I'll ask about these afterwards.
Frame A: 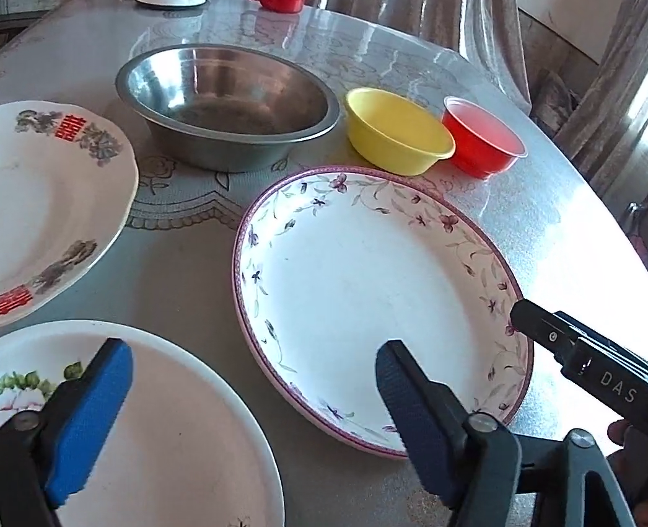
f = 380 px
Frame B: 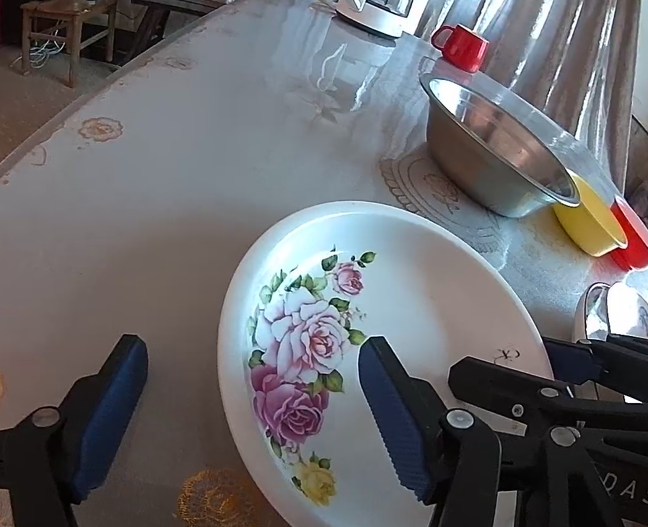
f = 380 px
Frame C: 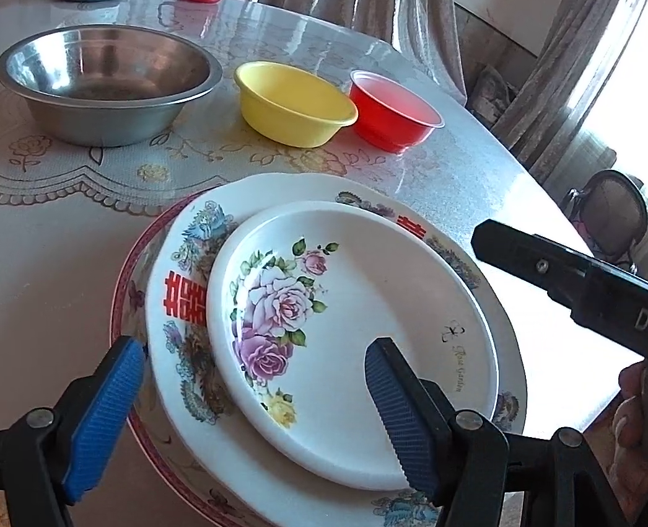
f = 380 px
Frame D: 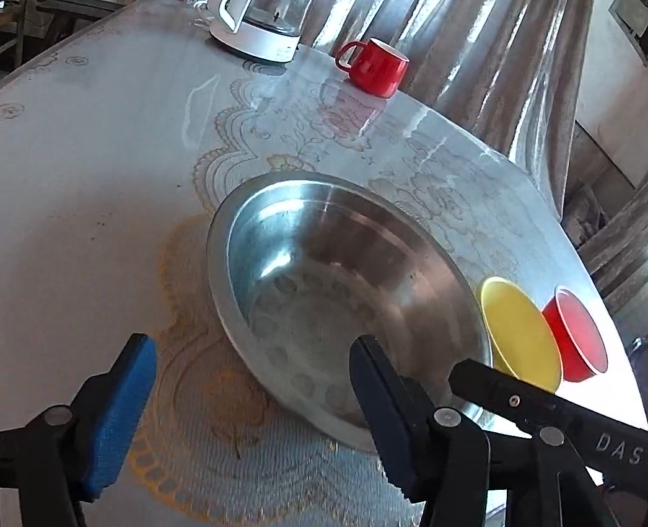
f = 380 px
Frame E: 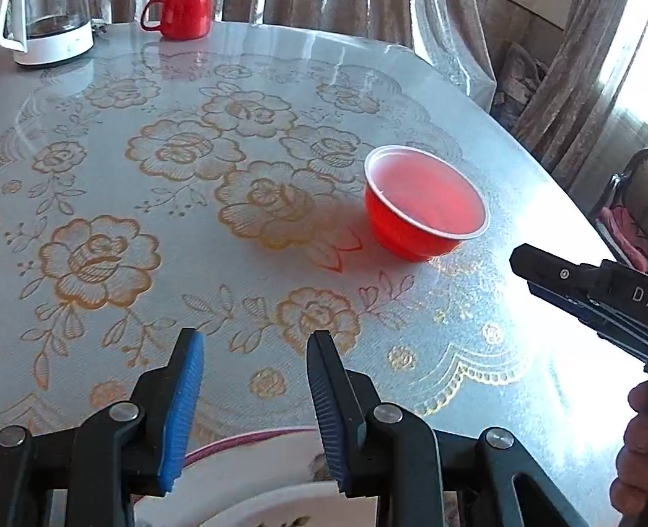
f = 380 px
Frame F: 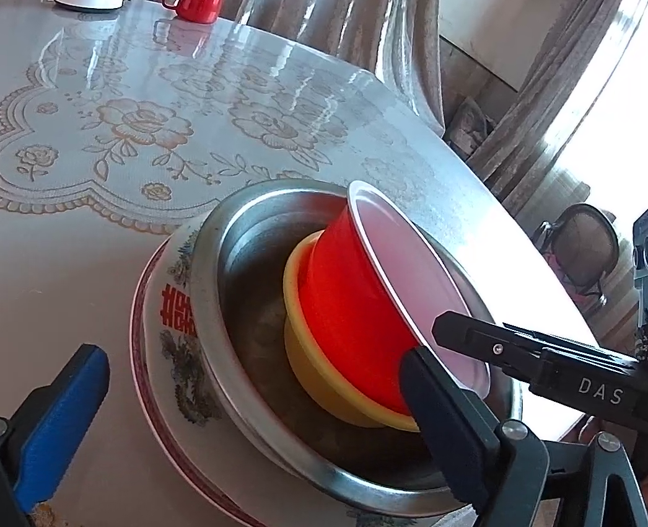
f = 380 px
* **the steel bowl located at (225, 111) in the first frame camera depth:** 12.0 in
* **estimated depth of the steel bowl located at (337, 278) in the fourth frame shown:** 9.9 in
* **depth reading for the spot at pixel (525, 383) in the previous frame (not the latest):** 10.6 in
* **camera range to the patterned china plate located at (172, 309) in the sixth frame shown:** 5.9 in
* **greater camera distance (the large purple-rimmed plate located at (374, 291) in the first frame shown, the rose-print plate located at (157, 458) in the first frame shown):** the large purple-rimmed plate
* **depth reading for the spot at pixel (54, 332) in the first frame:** 5.2 in
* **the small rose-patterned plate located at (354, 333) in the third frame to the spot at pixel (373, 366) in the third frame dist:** 3.4 in
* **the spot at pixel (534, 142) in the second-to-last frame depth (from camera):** 82.9 in
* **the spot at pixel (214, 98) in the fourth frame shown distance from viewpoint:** 13.9 in
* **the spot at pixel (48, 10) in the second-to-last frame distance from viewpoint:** 13.4 in
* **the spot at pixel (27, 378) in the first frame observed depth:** 4.9 in
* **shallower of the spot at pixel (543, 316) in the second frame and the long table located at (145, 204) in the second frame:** the long table located at (145, 204) in the second frame
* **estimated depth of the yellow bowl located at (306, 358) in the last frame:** 5.7 in
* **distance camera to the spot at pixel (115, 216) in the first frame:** 6.8 in
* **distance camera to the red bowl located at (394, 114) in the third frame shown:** 13.6 in
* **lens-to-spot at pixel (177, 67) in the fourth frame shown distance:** 14.5 in
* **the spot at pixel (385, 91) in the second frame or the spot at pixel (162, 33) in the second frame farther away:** the spot at pixel (162, 33) in the second frame
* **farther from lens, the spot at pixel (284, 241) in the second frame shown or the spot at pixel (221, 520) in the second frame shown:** the spot at pixel (284, 241) in the second frame shown
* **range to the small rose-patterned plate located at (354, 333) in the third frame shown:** 7.8 in
